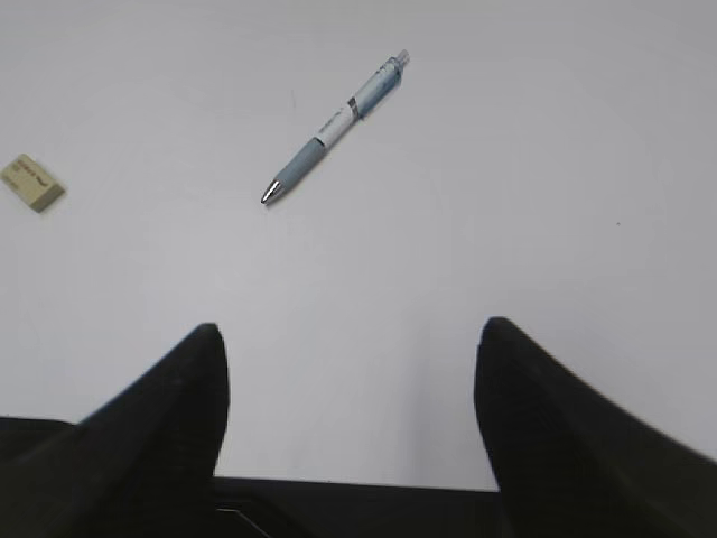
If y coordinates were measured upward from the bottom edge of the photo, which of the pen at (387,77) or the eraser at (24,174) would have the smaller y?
the eraser
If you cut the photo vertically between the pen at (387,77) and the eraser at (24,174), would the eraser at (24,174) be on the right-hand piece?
no
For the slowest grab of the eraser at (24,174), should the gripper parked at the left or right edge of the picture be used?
right
